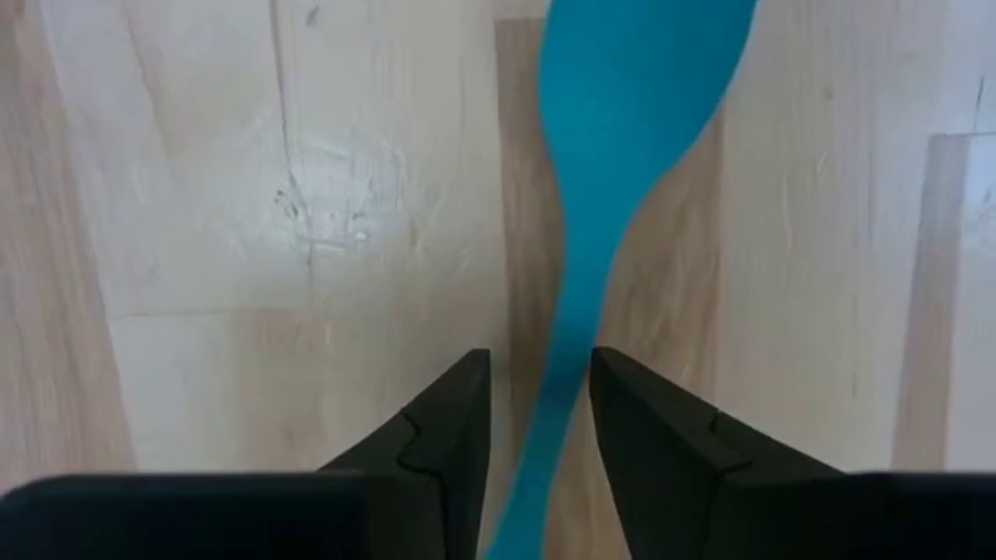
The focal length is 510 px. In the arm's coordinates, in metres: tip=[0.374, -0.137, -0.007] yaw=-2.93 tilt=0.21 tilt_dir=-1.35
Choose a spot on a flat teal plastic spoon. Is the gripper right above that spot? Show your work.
Flat teal plastic spoon: pixel (599, 234)
Going straight down, the gripper lands at: (546, 368)
Gap right in the picture: about 0.011 m
Gap up in the picture: about 0.030 m
Picture right, in the arm's axes = (cos(yaw), sin(yaw)) = (cos(-2.93), sin(-2.93)) = (-0.978, -0.210)
Picture up, in the arm's axes = (-sin(yaw), cos(yaw)) = (0.210, -0.978)
Move = gap right * picture right + gap up * picture up = 0.011 * (-0.978, -0.210) + 0.030 * (0.210, -0.978) = (-0.004, -0.032) m
Goal = tip + move = (0.374, -0.137) + (-0.004, -0.032) = (0.370, -0.169) m
Length of the move = sqrt((-0.004)^2 + (-0.032)^2) = 0.032 m
Lined up (within 0.02 m)? 0.032 >= 0.02, so no
